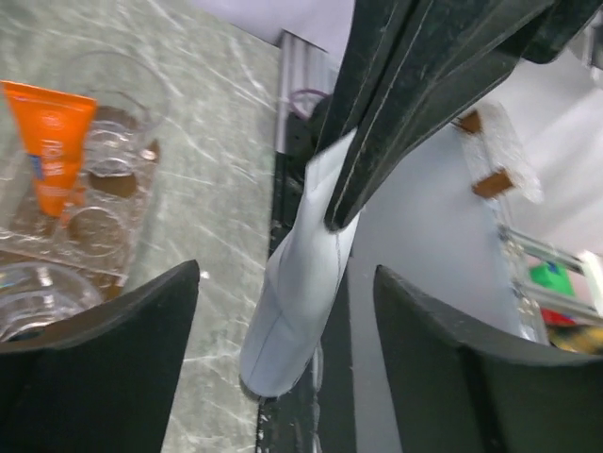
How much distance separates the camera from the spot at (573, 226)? approx. 55.2 in
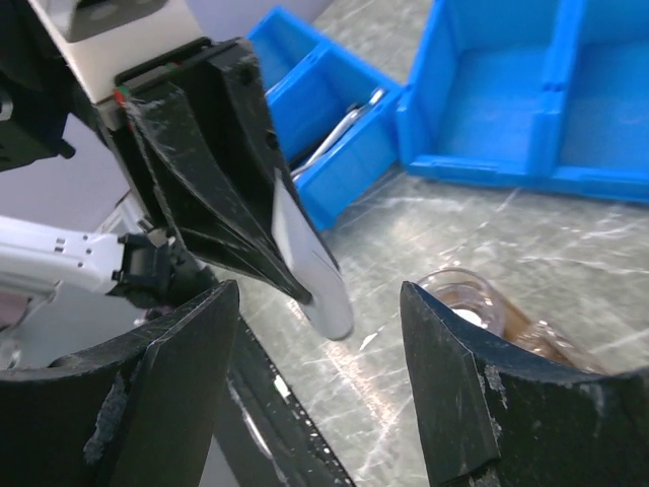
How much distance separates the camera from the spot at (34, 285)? approx. 29.2 in
